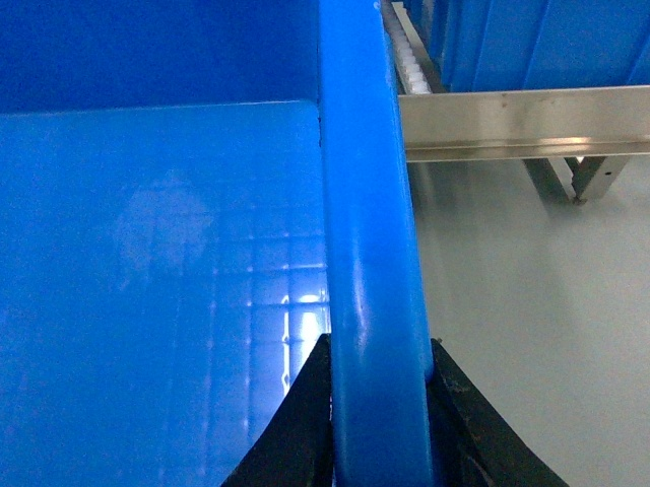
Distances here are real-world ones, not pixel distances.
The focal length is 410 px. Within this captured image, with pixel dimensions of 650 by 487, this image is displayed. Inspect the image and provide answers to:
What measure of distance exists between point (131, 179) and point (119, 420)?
5.76 inches

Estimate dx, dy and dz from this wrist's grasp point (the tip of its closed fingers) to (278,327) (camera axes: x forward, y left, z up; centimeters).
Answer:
(13.2, 4.0, -2.0)

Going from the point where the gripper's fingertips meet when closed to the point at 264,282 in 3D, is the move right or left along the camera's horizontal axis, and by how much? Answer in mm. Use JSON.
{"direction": "left", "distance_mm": 49}

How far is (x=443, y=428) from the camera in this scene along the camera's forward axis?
7.9 cm

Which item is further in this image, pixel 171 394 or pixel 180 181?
pixel 180 181

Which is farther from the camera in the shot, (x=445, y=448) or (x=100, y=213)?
(x=100, y=213)

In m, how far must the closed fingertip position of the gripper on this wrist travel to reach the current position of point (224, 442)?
0.146

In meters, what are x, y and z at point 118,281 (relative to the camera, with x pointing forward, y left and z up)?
(0.246, 0.129, -0.018)

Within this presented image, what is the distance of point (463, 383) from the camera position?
80mm

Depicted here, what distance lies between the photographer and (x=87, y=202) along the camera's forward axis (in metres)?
0.258

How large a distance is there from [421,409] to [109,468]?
205 mm

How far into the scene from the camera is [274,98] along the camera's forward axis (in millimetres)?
288

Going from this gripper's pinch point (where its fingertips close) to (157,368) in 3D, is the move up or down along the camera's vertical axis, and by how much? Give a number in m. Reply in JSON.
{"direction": "down", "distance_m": 0.042}

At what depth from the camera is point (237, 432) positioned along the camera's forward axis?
0.692 feet

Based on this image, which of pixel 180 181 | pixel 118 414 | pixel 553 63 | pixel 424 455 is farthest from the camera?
pixel 553 63

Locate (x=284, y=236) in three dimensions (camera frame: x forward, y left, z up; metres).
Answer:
(0.253, 0.029, 0.009)

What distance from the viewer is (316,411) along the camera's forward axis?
0.071 m

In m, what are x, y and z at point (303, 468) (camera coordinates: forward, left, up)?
(0.061, 0.004, -0.033)

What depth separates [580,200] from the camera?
92.7 cm

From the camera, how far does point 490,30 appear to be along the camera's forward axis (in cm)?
47.9

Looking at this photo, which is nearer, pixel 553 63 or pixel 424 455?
pixel 424 455

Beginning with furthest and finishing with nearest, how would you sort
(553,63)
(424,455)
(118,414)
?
(553,63) > (118,414) > (424,455)

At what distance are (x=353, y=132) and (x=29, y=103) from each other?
0.307 metres

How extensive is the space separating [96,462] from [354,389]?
0.665ft

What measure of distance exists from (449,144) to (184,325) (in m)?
0.486

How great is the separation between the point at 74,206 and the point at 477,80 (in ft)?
1.593

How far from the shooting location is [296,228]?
0.255 metres
